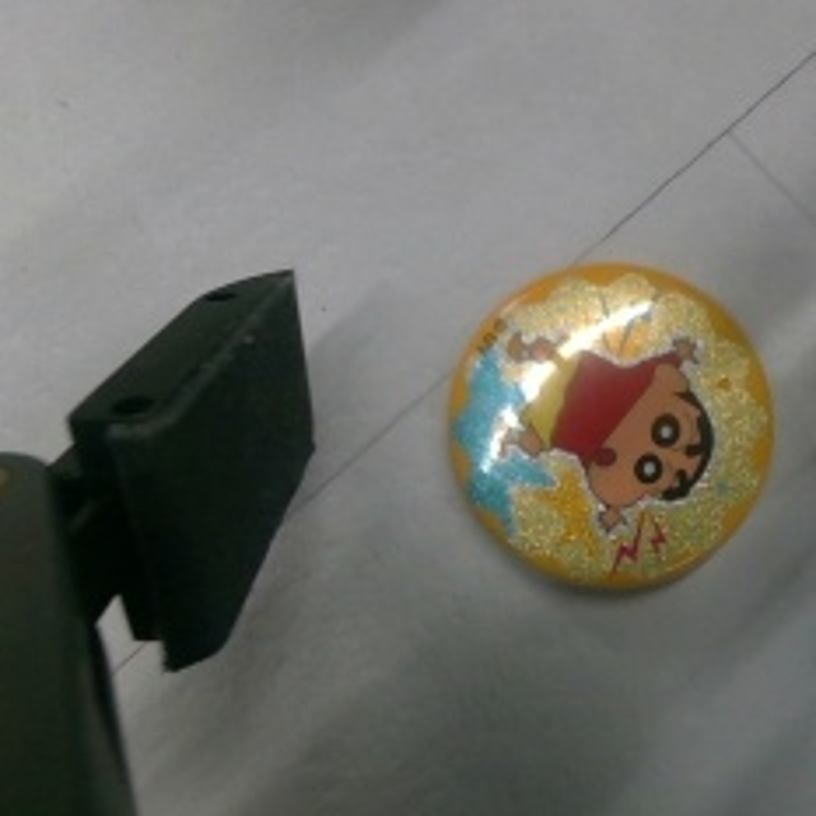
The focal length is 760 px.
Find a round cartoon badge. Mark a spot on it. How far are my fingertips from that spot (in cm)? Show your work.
Where the fingertips would meet: at (555, 363), depth ≈ 10.8 cm
Round cartoon badge: at (611, 408), depth ≈ 10.2 cm
Ahead = object depth − fingertip depth = 10.2 − 10.8 = -0.6 cm
Right of the fingertips ≈ 0.7 cm
Down from the fingertips ≈ 0.6 cm
Distance = √(ahead² + right² + down²) = √((-0.6)² + 0.7² + 0.6²) = 1.1 cm
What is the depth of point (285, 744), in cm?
10.4
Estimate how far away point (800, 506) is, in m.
0.106
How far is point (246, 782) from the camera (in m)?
0.103
